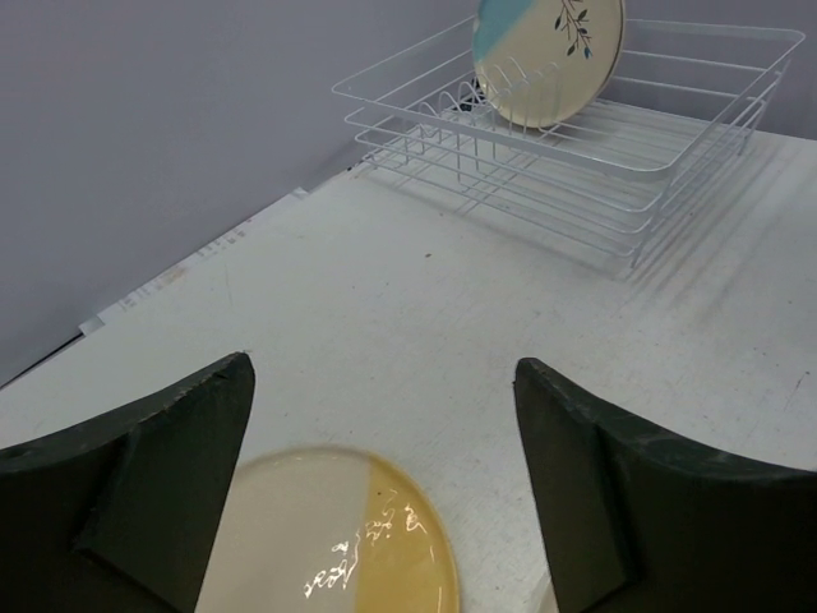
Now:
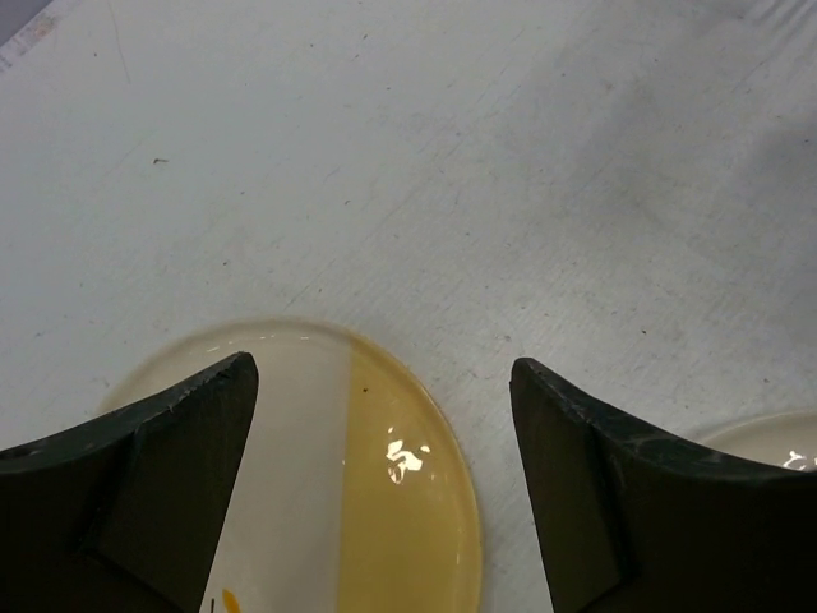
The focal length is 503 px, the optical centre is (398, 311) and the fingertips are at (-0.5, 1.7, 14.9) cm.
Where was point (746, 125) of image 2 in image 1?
[621, 335]
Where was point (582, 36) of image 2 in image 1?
[520, 286]
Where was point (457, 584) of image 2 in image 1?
out of view
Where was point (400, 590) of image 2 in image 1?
out of view
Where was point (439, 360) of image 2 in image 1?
[431, 476]
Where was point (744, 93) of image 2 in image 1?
[618, 318]
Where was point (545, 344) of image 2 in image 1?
[502, 465]
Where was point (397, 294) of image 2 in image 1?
[403, 434]
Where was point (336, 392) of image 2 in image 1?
[357, 495]
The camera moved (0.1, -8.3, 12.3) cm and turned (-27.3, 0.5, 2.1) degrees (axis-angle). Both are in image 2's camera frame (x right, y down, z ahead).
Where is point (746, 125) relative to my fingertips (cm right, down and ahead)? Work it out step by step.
Match in image 1: (621, 335)
Lens distortion: small
Without the rotation = (621, 335) rotated by (27.3, -0.5, -2.1) degrees = (634, 72)
Shift in x = 634 - 746 = -112 px
Pixels from centre = 634 - 398 = 236 px
Depth = (focal length · move right - pixels from centre · move ahead) / shift = (503 · 0.1 - 236 · 12.3) / (-112) = (50.3 - 2902.8) / (-112) = -2852.5 / (-112) = 25.5 cm
Right of the camera ≈ 17.9 cm
Down from the camera ≈ -9.5 cm
Offset = (right, down, depth) - fingertips = (17.9, -9.5, 25.5) - (-0.5, 1.7, 14.9) = (18.4, -11.2, 10.6) cm
Is that point where the fingertips would close? no
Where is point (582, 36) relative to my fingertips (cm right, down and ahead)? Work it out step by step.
Match in image 1: (520, 286)
Lens distortion: small
Without the rotation = (520, 286) rotated by (27.3, -0.5, -2.1) degrees = (528, 14)
Shift in x = 528 - 582 = -54 px
Pixels from centre = 528 - 398 = 130 px
Depth = (focal length · move right - pixels from centre · move ahead) / shift = (503 · 0.1 - 130 · 12.3) / (-54) = (50.3 - 1599) / (-54) = -1548.7 / (-54) = 28.7 cm
Right of the camera ≈ 10.6 cm
Down from the camera ≈ -15.9 cm
Offset = (right, down, depth) - fingertips = (10.6, -15.9, 28.7) - (-0.5, 1.7, 14.9) = (11.1, -17.6, 13.8) cm
Is that point where the fingertips would close? no
